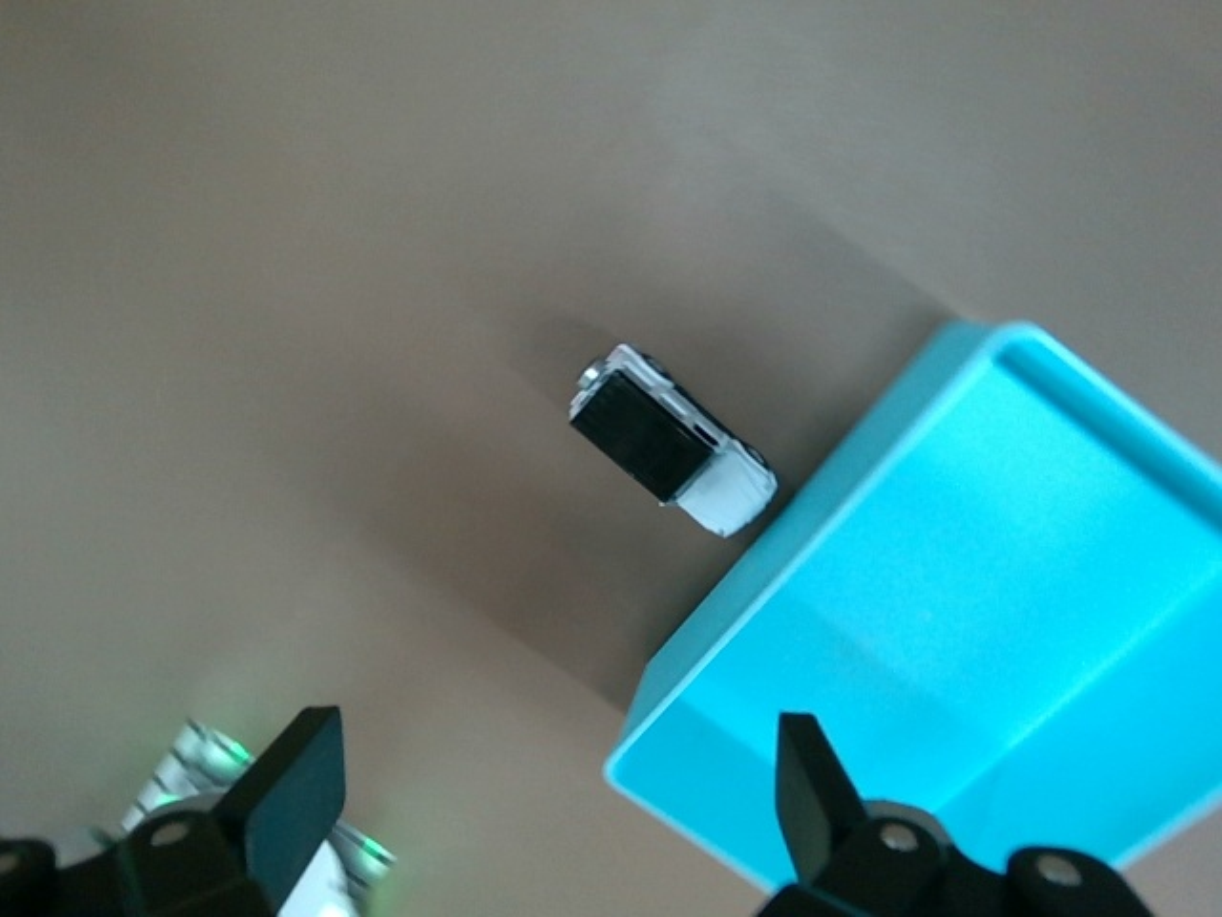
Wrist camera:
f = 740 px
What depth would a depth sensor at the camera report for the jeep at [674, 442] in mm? Around 399 millimeters.
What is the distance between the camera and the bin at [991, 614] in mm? Looks like 457 millimeters.
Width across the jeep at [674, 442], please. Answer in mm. My estimate is 53 millimeters.
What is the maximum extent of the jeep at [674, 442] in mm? I'd say 129 millimeters.
